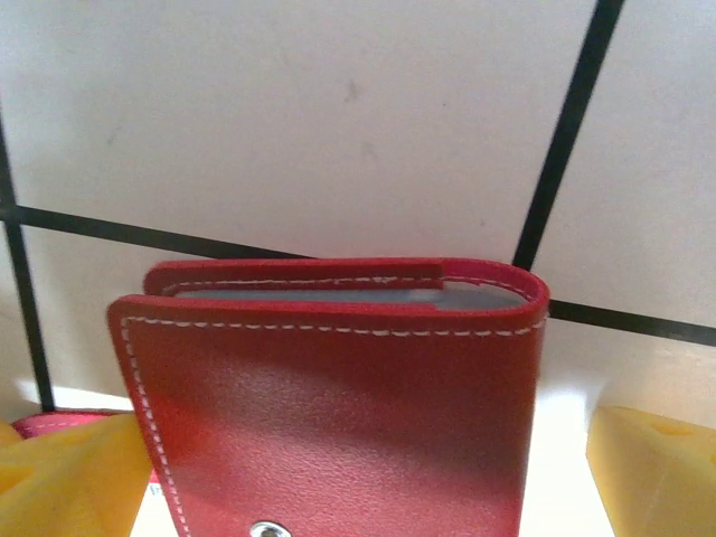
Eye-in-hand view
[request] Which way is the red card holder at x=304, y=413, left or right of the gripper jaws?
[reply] left
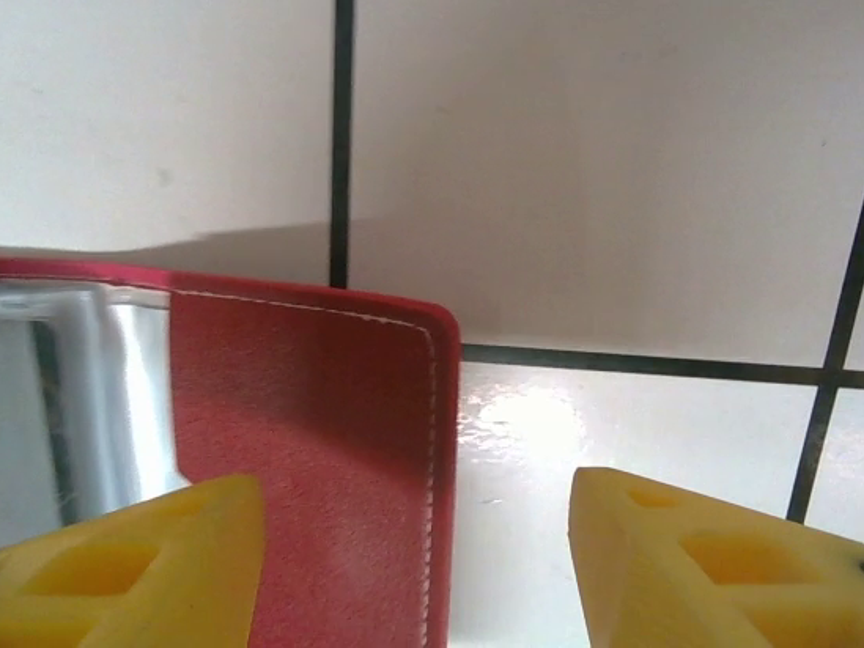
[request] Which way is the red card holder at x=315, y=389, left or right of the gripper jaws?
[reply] left
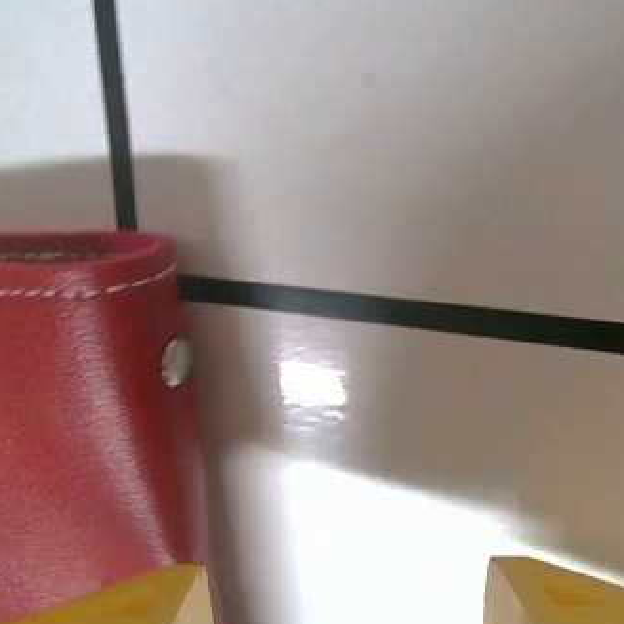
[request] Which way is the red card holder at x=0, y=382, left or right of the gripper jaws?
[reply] left
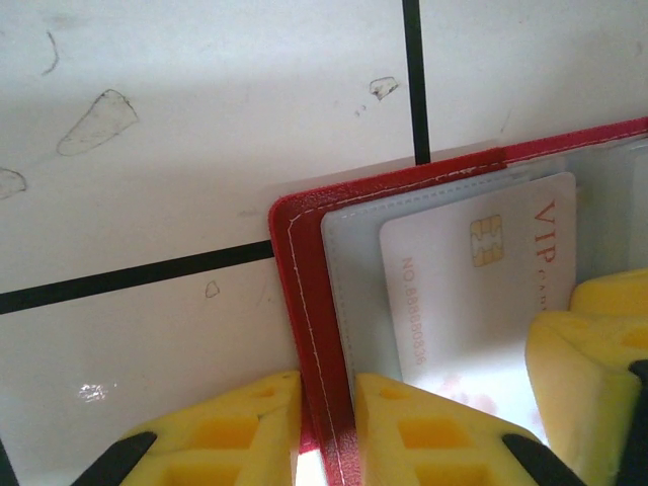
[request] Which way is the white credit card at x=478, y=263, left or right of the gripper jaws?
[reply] right
